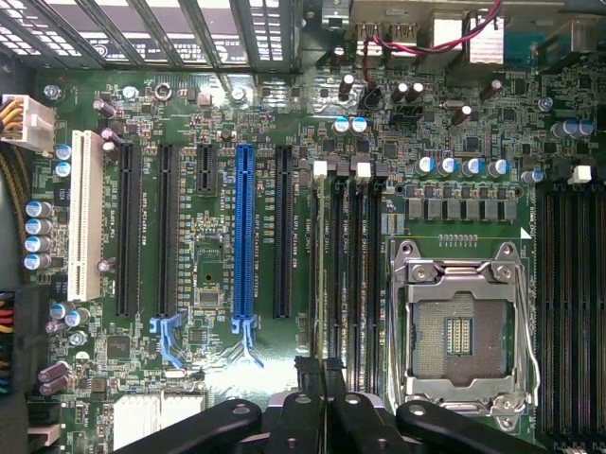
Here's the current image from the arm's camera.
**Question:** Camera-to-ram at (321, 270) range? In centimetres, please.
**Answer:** Around 19.7 centimeters

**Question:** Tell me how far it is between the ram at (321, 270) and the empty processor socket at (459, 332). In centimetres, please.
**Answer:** Around 8.3 centimeters

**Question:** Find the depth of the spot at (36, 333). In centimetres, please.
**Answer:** Around 18.5 centimeters

